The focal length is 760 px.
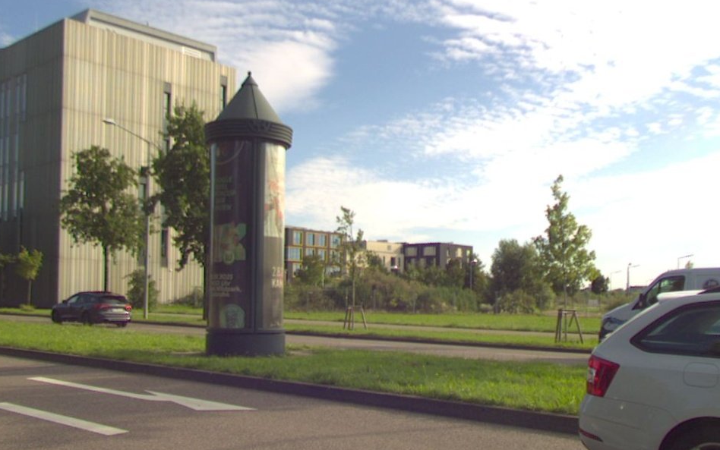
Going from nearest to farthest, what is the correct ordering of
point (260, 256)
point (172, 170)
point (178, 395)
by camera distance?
point (178, 395), point (260, 256), point (172, 170)

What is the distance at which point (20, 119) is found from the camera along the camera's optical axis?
68688 millimetres

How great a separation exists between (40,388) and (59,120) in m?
57.4

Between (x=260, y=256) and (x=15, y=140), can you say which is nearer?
(x=260, y=256)

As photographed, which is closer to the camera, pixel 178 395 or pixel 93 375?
pixel 178 395

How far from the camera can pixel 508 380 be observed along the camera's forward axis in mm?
9950

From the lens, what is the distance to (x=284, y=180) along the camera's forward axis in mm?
14753

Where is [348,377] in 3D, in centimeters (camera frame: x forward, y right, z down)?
(1042, -15, 207)

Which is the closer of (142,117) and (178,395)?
(178,395)

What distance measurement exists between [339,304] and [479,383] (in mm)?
59653

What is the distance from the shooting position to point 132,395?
10.1 meters

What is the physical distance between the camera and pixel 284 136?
14.6 m

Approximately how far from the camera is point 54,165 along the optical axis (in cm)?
6372

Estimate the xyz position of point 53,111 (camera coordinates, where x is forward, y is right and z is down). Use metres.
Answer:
(64.36, -25.64, -9.12)

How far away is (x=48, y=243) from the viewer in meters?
63.5

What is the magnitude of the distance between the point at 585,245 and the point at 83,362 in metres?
16.1

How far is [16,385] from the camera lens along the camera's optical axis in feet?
37.1

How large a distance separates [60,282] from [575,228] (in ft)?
162

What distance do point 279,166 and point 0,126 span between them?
66.1m

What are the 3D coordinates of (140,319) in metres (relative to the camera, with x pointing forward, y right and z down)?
(30.61, -8.90, 3.74)

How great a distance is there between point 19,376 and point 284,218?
5.34m

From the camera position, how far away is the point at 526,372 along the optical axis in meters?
10.7

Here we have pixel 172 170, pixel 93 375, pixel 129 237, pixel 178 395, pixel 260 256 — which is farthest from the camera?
pixel 129 237
